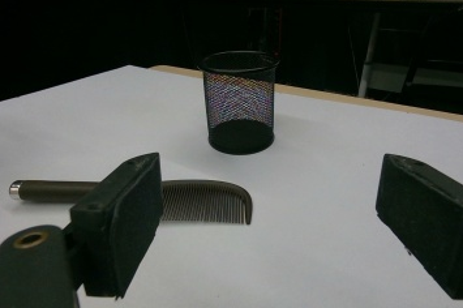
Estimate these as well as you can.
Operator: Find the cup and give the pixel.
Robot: (240, 111)
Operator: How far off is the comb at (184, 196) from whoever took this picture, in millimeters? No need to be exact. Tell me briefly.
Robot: Roughly 260 mm.
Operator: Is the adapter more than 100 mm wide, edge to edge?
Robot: I can't spot any adapter.
